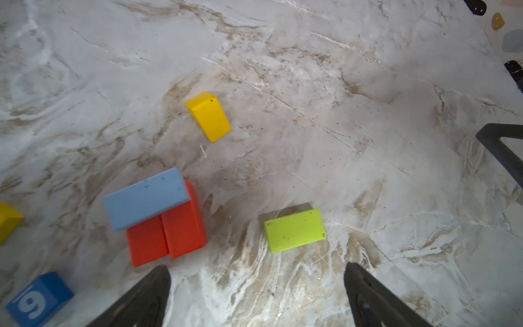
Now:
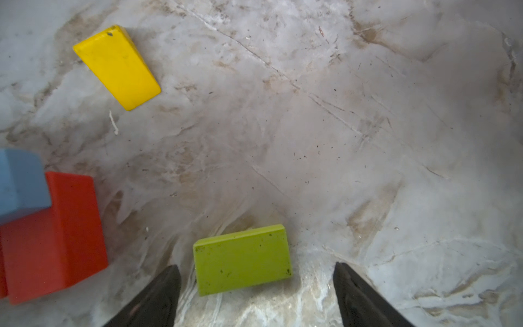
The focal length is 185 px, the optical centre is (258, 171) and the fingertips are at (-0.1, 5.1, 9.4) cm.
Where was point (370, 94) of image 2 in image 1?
[359, 125]
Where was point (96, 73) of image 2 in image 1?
[200, 122]
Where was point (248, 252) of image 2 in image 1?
[298, 225]
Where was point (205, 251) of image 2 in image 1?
[273, 225]
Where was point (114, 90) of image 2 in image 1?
[207, 131]
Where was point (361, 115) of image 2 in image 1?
[355, 138]
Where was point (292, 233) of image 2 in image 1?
[321, 214]
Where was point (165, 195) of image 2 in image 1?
[239, 195]
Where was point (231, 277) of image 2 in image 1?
[290, 240]
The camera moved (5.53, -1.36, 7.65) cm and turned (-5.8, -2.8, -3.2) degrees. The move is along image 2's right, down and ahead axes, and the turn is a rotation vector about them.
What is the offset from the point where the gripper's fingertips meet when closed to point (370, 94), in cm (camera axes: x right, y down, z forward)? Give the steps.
Match in image 1: (359, 125)
Lens distortion: small
Without the rotation = (359, 125) rotated by (5.8, 2.8, 3.2) degrees = (378, 109)
Parallax in y = 109 - 94 = 15 px
Pixels from centre = 109 - 171 = -62 px
Depth = (focal length · move down - pixels from centre · move ahead) / parallax = (185 · (-1.36) - (-62) · 7.65) / 15 = (-251.6 - (-474.3)) / 15 = 222.7 / 15 = 14.8 cm
Right of the camera ≈ 9.0 cm
Down from the camera ≈ -5.9 cm
Offset = (right, down, depth) - fingertips = (9.0, -5.9, 14.8) - (-0.1, 5.1, 9.4) = (9.1, -11.0, 5.4) cm
If I closed now, would that point be between the fingertips? no
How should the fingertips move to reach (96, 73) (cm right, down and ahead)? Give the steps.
Match in image 1: (200, 122)
Lens distortion: small
Without the rotation = (200, 122) rotated by (5.8, 2.8, 3.2) degrees = (211, 99)
Parallax in x = 211 - 96 = 115 px
Pixels from centre = 211 - 258 = -47 px
Depth = (focal length · move right - pixels from centre · move ahead) / parallax = (185 · 5.53 - (-47) · 7.65) / 115 = (1023.05 - (-359.55)) / 115 = 1382.6 / 115 = 12.0 cm
Right of the camera ≈ -10.6 cm
Down from the camera ≈ -6.0 cm
Offset = (right, down, depth) - fingertips = (-10.6, -6.0, 12.0) - (-0.1, 5.1, 9.4) = (-10.5, -11.1, 2.6) cm
If I closed now, would that point be between the fingertips? no
